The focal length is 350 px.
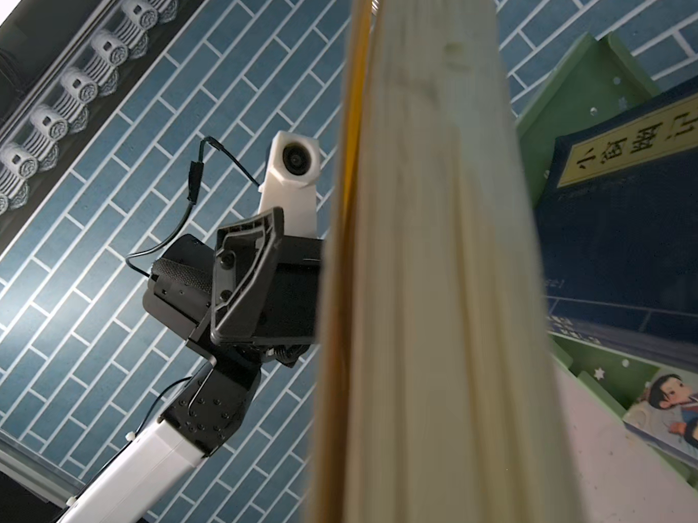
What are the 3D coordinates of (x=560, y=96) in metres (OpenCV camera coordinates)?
(0.160, -0.116, 0.267)

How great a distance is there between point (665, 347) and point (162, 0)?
817mm

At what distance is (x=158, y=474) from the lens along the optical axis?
28.8cm

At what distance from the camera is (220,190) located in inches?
25.98

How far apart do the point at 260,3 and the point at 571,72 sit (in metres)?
0.597

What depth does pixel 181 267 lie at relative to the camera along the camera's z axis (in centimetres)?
27.0

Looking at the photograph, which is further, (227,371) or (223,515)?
(223,515)

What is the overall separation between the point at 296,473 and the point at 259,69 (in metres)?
0.737

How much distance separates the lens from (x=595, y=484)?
393 millimetres

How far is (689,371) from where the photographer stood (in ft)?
0.421

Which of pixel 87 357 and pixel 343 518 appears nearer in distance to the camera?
pixel 343 518

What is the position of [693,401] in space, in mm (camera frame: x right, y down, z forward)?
(245, 93, 237)

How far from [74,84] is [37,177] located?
0.530 ft

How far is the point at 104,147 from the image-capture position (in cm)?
63.3

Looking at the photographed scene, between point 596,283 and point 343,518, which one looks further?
point 596,283

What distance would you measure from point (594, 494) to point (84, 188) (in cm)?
87.5

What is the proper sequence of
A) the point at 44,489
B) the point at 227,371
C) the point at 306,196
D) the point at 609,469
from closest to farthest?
the point at 306,196 < the point at 227,371 < the point at 609,469 < the point at 44,489

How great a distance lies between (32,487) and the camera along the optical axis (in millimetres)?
603

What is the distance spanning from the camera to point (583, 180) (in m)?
0.219

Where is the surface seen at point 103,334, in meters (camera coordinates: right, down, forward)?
(-0.450, 0.127, 0.639)

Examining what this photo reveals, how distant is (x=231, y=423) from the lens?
0.282 meters

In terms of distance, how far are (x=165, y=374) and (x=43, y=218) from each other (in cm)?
32.9

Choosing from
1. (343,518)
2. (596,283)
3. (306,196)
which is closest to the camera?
(343,518)
